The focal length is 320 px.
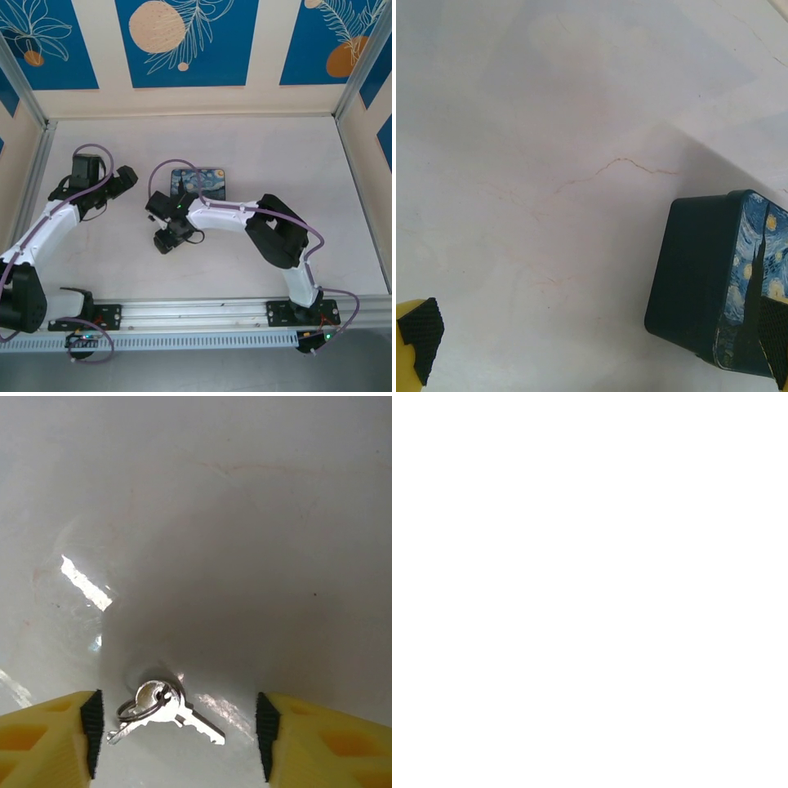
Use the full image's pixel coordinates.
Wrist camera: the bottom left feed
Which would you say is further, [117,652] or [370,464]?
[117,652]

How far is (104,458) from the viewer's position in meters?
0.086

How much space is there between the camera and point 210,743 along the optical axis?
0.342 feet

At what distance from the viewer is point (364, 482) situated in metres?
0.080

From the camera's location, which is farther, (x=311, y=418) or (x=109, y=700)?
(x=109, y=700)

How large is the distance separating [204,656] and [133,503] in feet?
0.161

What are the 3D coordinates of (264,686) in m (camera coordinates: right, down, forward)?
(0.020, 0.028, 0.097)

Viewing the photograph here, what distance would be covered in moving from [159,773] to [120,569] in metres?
0.072

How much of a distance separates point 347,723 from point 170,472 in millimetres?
74

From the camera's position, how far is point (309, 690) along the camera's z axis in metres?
0.096

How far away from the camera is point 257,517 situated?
0.085 metres

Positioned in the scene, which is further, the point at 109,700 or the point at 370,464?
the point at 109,700

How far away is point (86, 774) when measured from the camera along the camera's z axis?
79 millimetres

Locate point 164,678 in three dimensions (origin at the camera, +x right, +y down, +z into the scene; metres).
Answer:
(-0.010, 0.027, 0.100)

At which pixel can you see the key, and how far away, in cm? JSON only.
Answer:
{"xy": [161, 711], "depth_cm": 10.2}

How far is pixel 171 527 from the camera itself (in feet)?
0.290

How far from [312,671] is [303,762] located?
35 mm

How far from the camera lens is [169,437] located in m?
0.083
